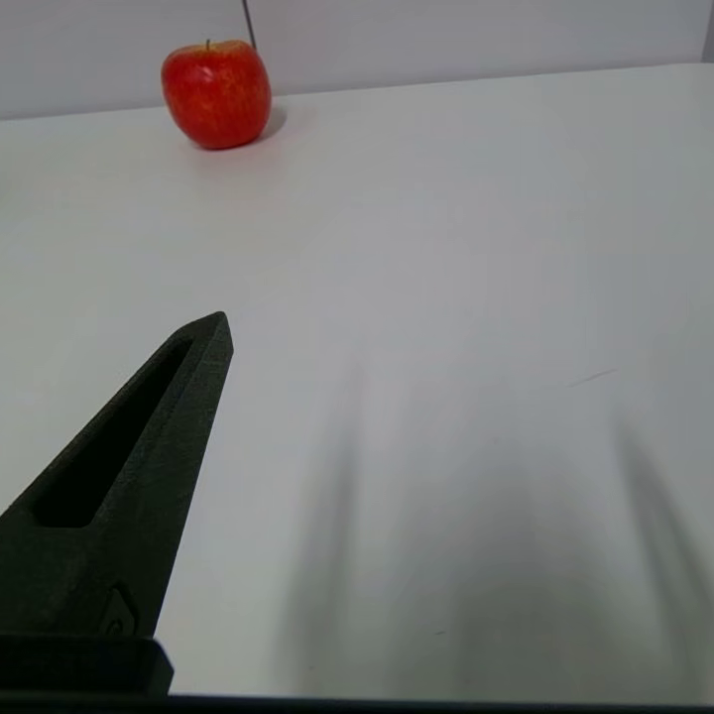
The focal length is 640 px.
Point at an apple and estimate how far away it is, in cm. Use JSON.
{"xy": [218, 95], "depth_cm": 45.1}
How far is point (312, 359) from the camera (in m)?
0.276
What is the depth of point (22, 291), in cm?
34.6
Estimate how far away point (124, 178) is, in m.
0.472
